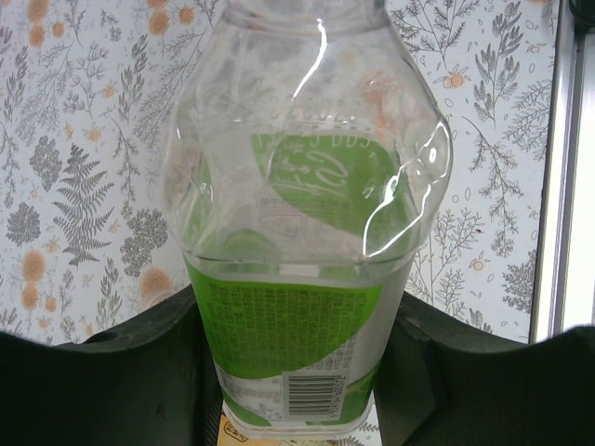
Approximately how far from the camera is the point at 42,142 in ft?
1.603

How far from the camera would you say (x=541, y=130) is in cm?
31.3

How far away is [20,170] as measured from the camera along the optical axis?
49.7 cm

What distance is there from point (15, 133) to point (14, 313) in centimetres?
24.9

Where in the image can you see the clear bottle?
(297,224)

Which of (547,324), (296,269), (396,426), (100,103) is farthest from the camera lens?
(100,103)

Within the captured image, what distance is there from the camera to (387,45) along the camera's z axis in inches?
13.89

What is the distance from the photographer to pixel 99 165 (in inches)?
17.94

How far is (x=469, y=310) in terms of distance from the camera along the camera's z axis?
12.65 inches

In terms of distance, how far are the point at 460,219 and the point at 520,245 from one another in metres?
0.053

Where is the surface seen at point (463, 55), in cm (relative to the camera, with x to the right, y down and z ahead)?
(15.8, -15.7, 33.6)

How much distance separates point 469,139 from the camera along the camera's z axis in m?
0.330

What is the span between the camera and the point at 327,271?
2.76 inches

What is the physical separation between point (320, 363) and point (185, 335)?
0.108 ft

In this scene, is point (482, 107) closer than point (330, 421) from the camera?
No

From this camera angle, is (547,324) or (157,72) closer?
(547,324)

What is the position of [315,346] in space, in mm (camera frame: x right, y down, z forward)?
(5, 28, 83)

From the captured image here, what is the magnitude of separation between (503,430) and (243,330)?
5.2 cm
